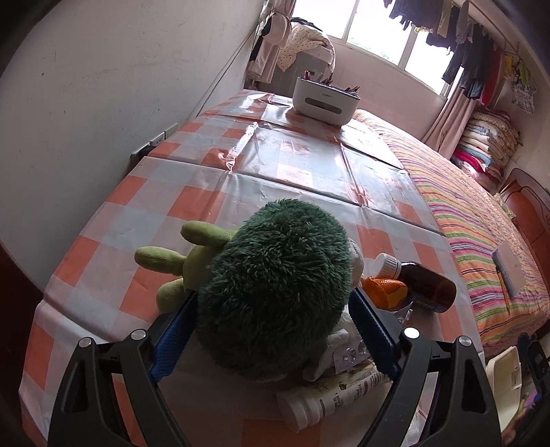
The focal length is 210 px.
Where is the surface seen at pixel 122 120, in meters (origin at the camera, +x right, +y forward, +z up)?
(-0.364, 0.352, 0.270)

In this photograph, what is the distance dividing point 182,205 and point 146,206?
0.141 feet

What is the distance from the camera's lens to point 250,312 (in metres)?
0.078

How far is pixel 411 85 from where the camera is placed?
1667 mm

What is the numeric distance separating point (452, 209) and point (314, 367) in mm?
595

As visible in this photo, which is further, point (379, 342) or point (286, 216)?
point (286, 216)

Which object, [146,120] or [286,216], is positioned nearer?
[286,216]

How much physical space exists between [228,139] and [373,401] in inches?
16.84

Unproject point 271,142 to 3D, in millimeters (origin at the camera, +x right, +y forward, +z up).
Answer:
(-7, 382, 176)

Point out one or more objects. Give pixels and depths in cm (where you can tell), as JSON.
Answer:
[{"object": "brown bottle", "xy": [426, 286], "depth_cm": 17.7}, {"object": "checked tablecloth", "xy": [164, 206], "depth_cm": 21.3}, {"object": "white organizer box", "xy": [325, 99], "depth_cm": 51.4}, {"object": "orange peel", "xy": [385, 292]}, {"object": "white tube", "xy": [330, 395], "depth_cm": 10.0}, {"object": "blister pack", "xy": [347, 354], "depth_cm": 11.5}]

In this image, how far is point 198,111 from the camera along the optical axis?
29.18 inches

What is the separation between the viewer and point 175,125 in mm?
614

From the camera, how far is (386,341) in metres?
0.066

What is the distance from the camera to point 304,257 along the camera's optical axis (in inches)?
3.43

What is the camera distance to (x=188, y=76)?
0.541m

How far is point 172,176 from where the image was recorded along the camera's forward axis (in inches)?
9.82

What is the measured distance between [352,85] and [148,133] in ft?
7.725
